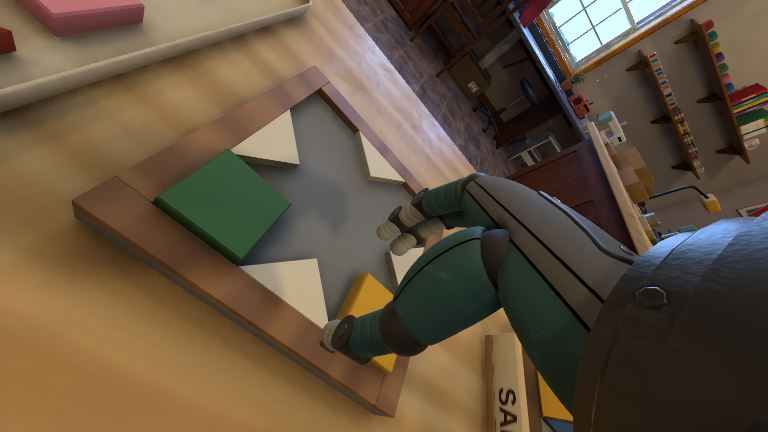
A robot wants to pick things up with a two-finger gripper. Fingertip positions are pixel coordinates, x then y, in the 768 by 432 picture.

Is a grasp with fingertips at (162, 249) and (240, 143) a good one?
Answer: Yes

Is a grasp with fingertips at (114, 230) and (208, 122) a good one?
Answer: No

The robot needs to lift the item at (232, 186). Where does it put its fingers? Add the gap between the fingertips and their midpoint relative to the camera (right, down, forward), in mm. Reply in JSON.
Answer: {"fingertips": [[175, 160], [279, 244]], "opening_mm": 74, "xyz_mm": [-92, -6, 167]}

